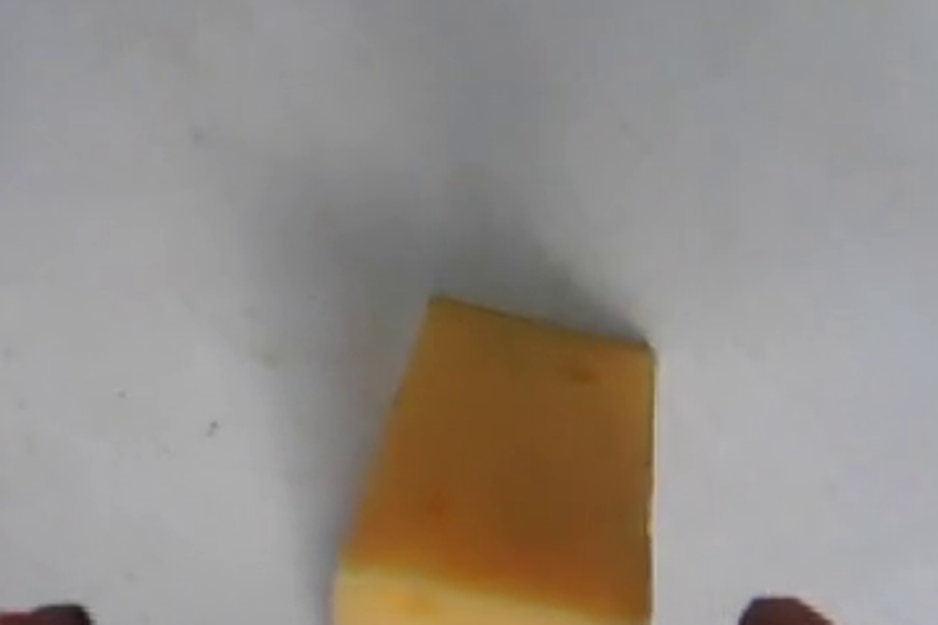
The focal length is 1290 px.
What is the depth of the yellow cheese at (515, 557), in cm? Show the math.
Physical size ≈ 3.1 cm
Endpoints: (355, 520), (647, 588)
Size in pixels = √((647 - 355)² + (588 - 520)²) = 300 px
Depth = focal length × physical size / size in pixels = 1290 × 3.1 / 300 = 13.3 cm
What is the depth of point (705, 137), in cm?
16.4
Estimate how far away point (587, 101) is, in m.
0.165
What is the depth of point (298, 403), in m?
0.179
